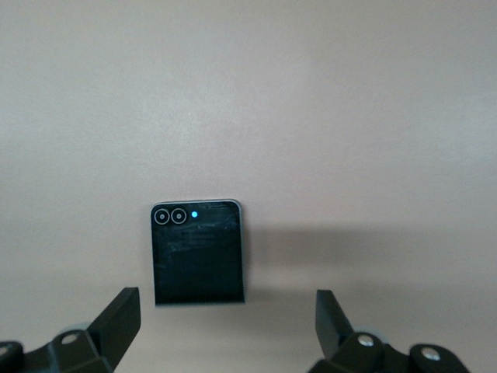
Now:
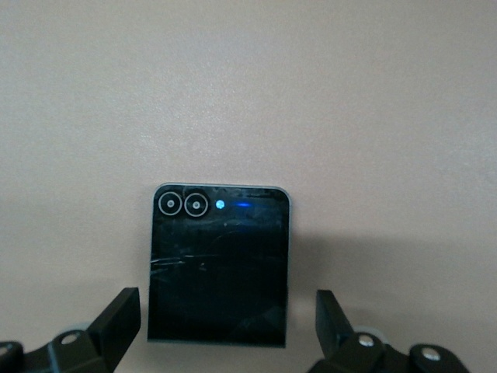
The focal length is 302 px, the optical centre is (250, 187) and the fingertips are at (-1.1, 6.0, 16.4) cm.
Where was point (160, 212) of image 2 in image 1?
[155, 222]
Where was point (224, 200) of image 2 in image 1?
[197, 211]
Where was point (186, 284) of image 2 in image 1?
[177, 268]
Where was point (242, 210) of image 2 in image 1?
[209, 217]
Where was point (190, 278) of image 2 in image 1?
[179, 264]
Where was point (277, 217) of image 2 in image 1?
[232, 220]
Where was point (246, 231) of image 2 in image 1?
[213, 231]
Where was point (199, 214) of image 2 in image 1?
[181, 221]
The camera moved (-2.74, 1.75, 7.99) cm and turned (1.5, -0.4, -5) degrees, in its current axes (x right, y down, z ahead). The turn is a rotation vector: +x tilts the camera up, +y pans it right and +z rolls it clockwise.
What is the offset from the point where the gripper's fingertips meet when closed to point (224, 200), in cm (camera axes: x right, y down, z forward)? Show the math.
Same point in image 1: (197, 211)
Lens distortion: small
Corrected for the turn = (197, 211) rotated by (-1.5, 0.4, 5) degrees = (197, 214)
Shift in x = 197 − 224 = -27 px
Pixels from centre = 197 − 250 = -53 px
Depth = (focal length × move right − pixels from centre × move ahead) / shift = (302 × (-2.74) − (-53) × 7.99) / (-27) = (-827.48 − (-423.47)) / (-27) = -404.01 / (-27) = 15.0 cm
Right of the camera = (x − centre x) × depth / focal length = (224 − 250) × 15.0 / 302 = -1.3 cm
Down from the camera = (y − centre y) × depth / focal length = (200 − 187) × 15.0 / 302 = 0.6 cm
Offset = (right, down, depth) − fingertips = (-1.3, 0.6, 15.0) − (-1.1, 6.0, 16.4) = (-0.2, -5.4, -1.4) cm
Is that point where the fingertips would close? no
